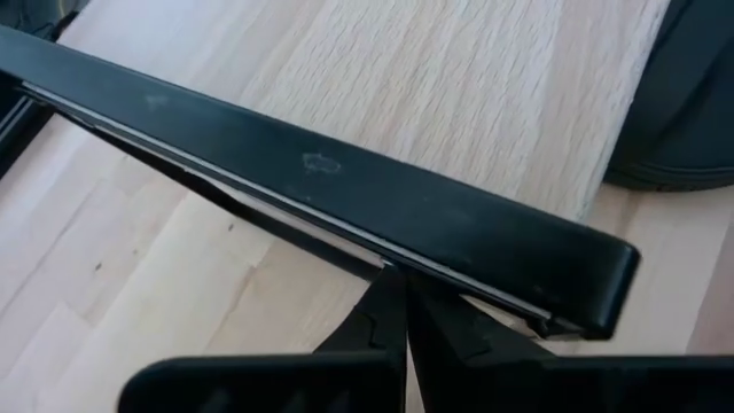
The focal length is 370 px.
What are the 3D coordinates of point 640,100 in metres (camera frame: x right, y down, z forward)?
(0.136, -0.056, 0.185)

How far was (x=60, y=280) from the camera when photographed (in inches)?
11.73

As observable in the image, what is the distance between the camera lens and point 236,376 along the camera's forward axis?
0.035m

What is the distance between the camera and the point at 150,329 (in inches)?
10.32

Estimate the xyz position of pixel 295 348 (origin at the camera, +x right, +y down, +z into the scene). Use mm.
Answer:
(-47, 86, 233)

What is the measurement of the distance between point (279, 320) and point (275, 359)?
0.220m

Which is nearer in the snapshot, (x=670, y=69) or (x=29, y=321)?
(x=670, y=69)

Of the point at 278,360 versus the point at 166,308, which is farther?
the point at 166,308

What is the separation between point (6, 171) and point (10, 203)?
0.043 metres

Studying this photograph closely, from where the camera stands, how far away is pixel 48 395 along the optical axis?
0.261 meters

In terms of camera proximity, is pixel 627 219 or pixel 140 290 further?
pixel 140 290

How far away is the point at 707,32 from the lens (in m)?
0.188

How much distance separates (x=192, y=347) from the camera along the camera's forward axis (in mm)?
250

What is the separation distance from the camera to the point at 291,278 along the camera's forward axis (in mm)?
251

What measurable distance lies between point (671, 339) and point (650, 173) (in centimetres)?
8.8

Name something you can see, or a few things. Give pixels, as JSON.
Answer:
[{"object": "black metal bar", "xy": [379, 234]}]

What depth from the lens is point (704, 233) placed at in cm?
20.3

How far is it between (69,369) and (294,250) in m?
0.186
